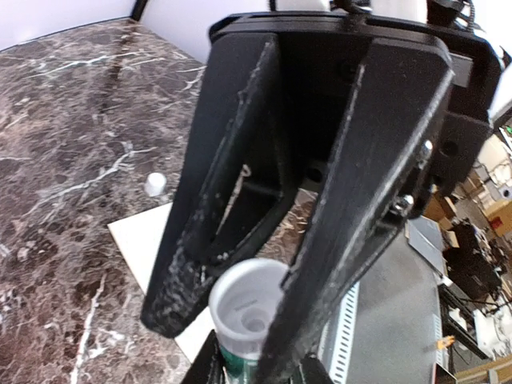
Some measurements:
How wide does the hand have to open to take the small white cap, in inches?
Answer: ~1.0 inches
